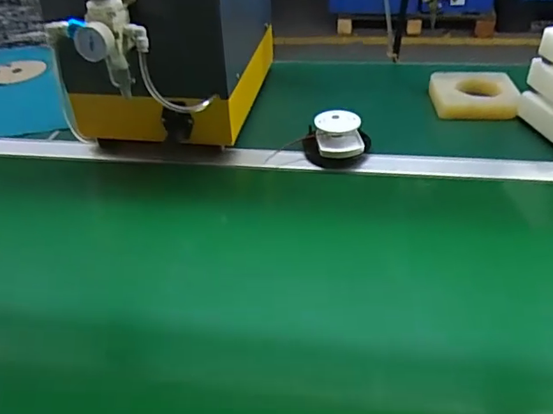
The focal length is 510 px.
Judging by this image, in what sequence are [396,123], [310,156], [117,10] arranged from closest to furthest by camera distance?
[117,10] < [310,156] < [396,123]

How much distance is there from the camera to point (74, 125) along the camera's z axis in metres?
0.756

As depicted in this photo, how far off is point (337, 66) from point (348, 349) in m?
0.575

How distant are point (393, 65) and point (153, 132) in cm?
53.7

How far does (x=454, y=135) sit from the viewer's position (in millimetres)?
961

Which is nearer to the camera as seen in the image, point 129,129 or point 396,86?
point 129,129

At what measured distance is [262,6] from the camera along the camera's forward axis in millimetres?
850

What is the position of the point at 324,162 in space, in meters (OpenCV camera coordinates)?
(0.070, -0.065, 0.738)

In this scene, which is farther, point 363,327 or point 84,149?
point 363,327

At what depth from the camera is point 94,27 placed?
0.578 metres

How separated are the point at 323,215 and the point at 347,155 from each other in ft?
0.932

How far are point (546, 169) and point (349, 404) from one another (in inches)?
22.47

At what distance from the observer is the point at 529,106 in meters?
0.761

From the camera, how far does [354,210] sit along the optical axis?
99.7 centimetres

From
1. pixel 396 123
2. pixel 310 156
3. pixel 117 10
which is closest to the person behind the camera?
pixel 117 10

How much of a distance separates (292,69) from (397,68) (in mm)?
222

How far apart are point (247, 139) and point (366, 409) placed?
0.612 meters

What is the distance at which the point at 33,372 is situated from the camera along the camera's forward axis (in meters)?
1.153

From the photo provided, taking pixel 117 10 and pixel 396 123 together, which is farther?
pixel 396 123

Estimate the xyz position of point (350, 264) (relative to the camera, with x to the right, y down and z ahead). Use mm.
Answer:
(146, 114, 1013)

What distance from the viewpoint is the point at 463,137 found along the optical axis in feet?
3.122

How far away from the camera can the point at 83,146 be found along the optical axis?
2.542 feet

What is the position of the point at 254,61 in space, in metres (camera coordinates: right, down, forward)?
(-0.036, -0.241, 0.836)
